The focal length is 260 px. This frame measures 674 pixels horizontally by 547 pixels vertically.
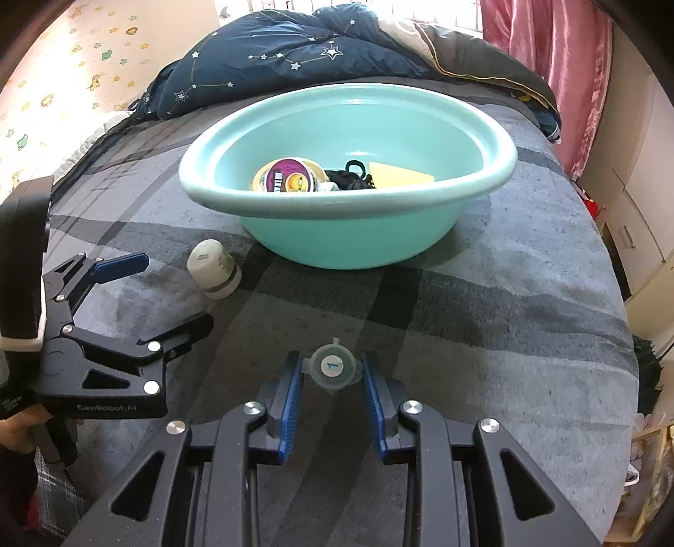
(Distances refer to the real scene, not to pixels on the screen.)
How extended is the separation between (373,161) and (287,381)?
0.270 metres

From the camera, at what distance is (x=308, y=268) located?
198mm

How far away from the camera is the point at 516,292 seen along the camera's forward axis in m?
0.158

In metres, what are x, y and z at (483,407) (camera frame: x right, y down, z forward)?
(0.087, 0.066, 0.121)

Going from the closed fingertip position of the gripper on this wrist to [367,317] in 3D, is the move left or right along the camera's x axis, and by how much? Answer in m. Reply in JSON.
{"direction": "right", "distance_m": 0.021}

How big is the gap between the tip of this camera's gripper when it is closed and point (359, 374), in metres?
0.020

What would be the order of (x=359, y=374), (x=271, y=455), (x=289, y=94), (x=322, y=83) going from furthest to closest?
1. (x=322, y=83)
2. (x=289, y=94)
3. (x=359, y=374)
4. (x=271, y=455)

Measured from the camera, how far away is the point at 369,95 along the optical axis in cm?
24.4

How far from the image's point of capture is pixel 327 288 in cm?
18.5

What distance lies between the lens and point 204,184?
4.81 inches

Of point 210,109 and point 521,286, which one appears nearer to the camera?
point 521,286

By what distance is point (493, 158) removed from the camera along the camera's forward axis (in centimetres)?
13.8

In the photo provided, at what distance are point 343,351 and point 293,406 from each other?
0.116 ft

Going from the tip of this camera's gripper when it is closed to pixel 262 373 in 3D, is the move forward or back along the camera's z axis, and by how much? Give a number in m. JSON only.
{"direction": "forward", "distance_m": 0.025}

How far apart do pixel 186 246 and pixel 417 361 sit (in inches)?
9.25

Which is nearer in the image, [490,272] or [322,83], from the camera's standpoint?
[490,272]

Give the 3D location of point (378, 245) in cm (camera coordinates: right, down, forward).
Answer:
(2.6, -2.8, 15.0)

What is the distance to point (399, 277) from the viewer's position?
183mm

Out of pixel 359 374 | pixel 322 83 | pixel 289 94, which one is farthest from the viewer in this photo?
pixel 322 83

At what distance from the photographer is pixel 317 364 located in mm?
111

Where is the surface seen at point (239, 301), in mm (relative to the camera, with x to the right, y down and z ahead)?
(-70, 7, 187)

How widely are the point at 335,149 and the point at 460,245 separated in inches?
7.66

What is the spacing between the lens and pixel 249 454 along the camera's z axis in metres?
0.063

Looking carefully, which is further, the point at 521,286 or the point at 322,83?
the point at 322,83

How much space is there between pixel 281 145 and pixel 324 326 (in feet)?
0.720

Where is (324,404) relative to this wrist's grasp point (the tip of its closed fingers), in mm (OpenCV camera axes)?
(-6, 28, 9)

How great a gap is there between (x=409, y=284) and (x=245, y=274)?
0.416 ft
